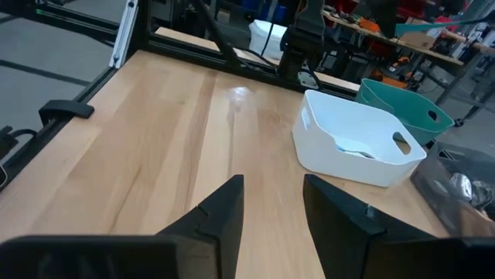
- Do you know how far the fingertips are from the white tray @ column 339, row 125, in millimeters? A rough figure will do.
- Around 416 millimeters to the white tray.
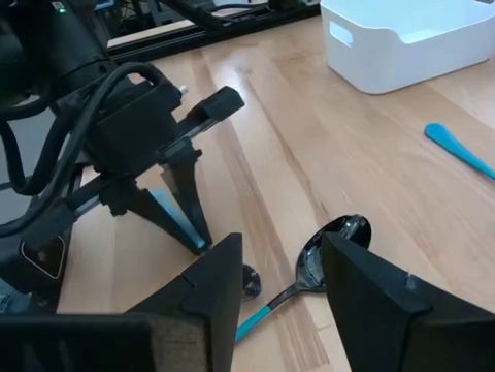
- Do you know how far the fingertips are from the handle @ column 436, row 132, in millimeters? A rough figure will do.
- Around 290 millimeters to the handle @ column 436, row 132.
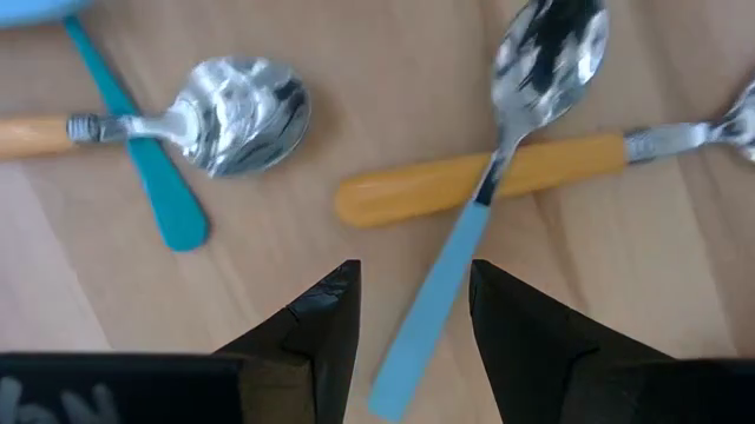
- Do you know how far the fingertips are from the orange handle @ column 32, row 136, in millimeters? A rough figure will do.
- Around 155 millimeters to the orange handle @ column 32, row 136.
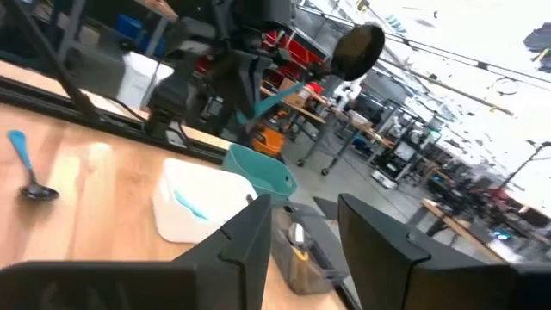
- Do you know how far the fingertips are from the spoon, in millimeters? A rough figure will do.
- Around 449 millimeters to the spoon.
